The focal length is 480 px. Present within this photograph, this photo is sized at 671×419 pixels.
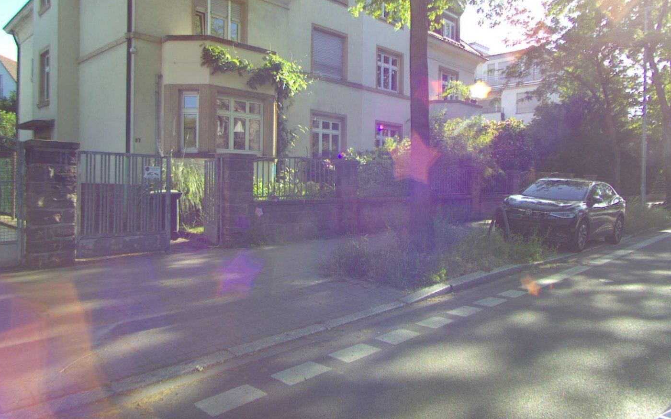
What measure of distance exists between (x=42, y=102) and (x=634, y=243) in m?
18.6

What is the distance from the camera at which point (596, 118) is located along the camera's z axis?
29527mm

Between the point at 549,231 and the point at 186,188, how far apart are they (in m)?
8.35

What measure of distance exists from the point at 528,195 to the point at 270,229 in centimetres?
644

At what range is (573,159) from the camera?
27506 mm

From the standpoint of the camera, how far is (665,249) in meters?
11.7

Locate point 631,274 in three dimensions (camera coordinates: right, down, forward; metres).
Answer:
(4.88, 1.02, 8.44)

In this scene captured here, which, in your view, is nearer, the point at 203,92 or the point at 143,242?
the point at 143,242

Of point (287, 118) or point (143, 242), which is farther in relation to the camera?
point (287, 118)

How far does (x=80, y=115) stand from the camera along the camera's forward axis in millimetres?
15233

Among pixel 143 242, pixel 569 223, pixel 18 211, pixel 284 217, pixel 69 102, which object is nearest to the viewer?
pixel 18 211

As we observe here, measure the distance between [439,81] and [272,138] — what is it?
12.6 meters

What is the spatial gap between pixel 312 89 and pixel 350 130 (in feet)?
8.54

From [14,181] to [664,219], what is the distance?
20300mm

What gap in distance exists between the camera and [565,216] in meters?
11.0

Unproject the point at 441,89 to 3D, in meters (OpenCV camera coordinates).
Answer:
(5.45, -6.01, 24.83)

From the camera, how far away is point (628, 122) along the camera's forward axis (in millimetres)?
34344

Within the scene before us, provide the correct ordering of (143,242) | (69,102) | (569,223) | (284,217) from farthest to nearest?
(69,102) > (569,223) > (284,217) > (143,242)

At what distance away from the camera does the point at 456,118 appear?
69.8 ft

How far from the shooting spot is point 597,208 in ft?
38.1

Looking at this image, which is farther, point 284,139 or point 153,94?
point 284,139

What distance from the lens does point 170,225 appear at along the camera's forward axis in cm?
1025

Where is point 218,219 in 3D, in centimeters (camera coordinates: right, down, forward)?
(-231, 19, 919)
